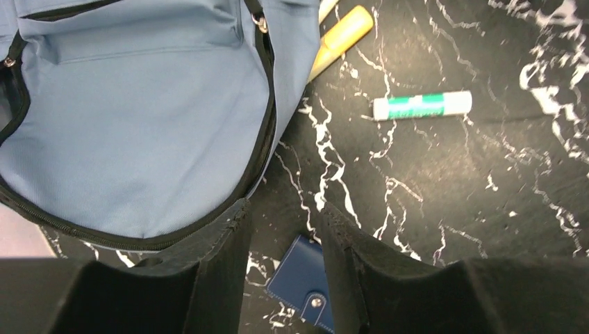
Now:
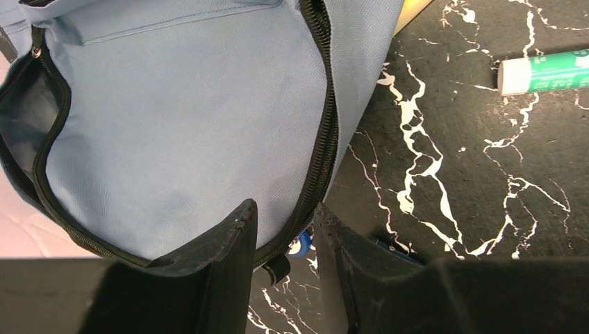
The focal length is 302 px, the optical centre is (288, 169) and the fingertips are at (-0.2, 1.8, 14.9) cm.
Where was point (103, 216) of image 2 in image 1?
[57, 201]
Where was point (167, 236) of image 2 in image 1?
[124, 212]
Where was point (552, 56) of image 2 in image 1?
[398, 97]
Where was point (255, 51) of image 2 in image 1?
[218, 75]
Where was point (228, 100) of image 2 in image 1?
[192, 109]
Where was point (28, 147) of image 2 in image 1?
out of view
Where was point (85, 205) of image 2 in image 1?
[39, 190]
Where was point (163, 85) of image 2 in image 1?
[134, 98]
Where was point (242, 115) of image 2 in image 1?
[202, 119]
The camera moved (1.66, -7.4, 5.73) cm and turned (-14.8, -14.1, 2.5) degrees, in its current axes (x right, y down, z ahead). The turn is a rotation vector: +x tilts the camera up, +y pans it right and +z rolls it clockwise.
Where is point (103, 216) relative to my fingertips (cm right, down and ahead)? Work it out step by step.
Same point in image 1: (57, 201)
Lens distortion: small
Corrected for the turn = (57, 201) rotated by (14.8, 14.1, -2.5) degrees = (157, 130)
Disparity in y = 130 - 216 = -86 px
Pixels from centre = 130 - 169 = -39 px
Depth = (focal length * move down - pixels from centre * move ahead) / disparity = (302 * (-7.4) - (-39) * 5.73) / (-86) = (-2234.8 - (-223.47)) / (-86) = -2011.33 / (-86) = 23.4 cm
Right of the camera ≈ -14.6 cm
Down from the camera ≈ 3.7 cm
Offset = (right, down, depth) - fingertips = (-14.6, 3.7, 23.4) - (-0.2, 1.8, 14.9) = (-14.4, 1.9, 8.5) cm
Between the fingers? no
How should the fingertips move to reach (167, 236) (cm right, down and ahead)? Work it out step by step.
Same point in image 1: (124, 212)
Lens distortion: small
Corrected for the turn = (124, 212) rotated by (14.8, 14.1, -2.5) degrees = (211, 138)
Disparity in y = 138 - 236 = -98 px
Pixels from centre = 138 - 169 = -31 px
Depth = (focal length * move down - pixels from centre * move ahead) / disparity = (302 * (-7.4) - (-31) * 5.73) / (-98) = (-2234.8 - (-177.63)) / (-98) = -2057.17 / (-98) = 21.0 cm
Right of the camera = (x - centre x) * depth / focal length = (167 - 288) * 21.0 / 302 = -8.4 cm
Down from the camera = (y - centre y) * depth / focal length = (236 - 169) * 21.0 / 302 = 4.7 cm
Offset = (right, down, depth) - fingertips = (-8.4, 4.7, 21.0) - (-0.2, 1.8, 14.9) = (-8.2, 2.9, 6.1) cm
Between the fingers? no
